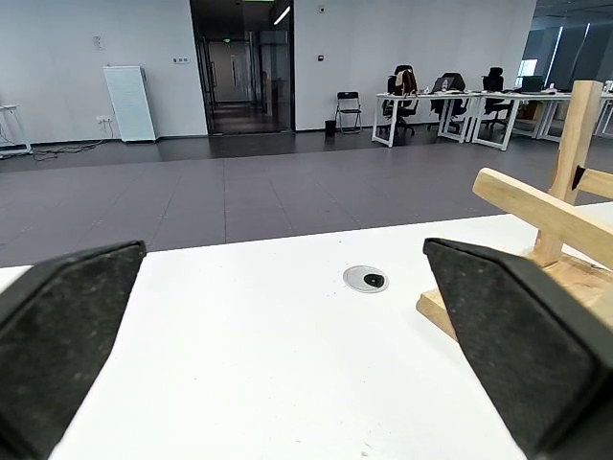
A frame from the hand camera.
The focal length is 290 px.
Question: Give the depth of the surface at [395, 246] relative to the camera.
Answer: Around 50.9 centimeters.

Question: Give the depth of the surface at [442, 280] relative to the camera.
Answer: Around 8.6 centimeters.

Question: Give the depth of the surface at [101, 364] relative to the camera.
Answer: Around 7.6 centimeters.

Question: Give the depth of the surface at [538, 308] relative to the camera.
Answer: Around 5.4 centimeters.

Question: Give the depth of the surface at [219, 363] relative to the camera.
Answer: Around 29.2 centimeters.

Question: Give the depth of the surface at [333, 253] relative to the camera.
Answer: Around 48.9 centimeters.

